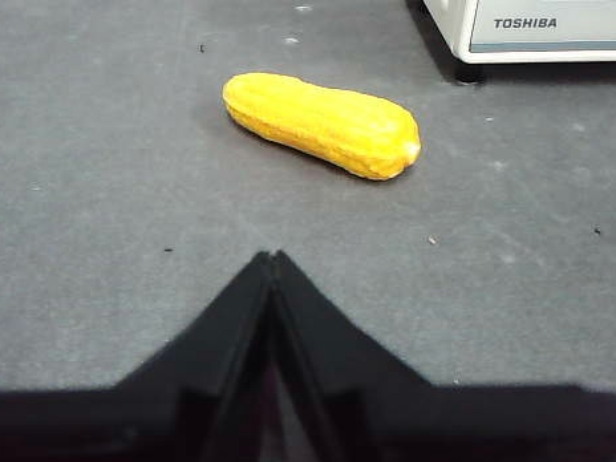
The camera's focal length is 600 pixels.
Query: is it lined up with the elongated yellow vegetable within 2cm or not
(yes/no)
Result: No
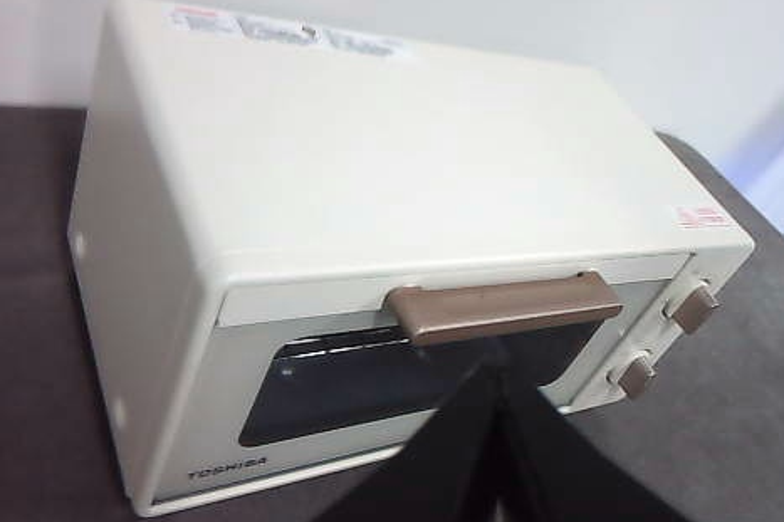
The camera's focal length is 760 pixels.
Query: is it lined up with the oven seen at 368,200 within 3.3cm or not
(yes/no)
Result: No
